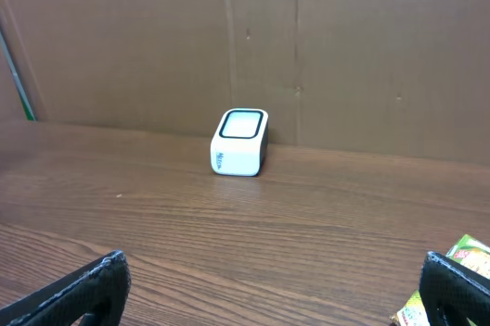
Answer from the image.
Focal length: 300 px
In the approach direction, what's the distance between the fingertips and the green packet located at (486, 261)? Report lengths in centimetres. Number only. 14.1
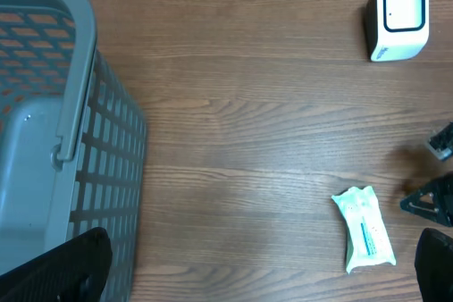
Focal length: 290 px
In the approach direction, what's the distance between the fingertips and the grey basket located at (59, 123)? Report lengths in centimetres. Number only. 13.4
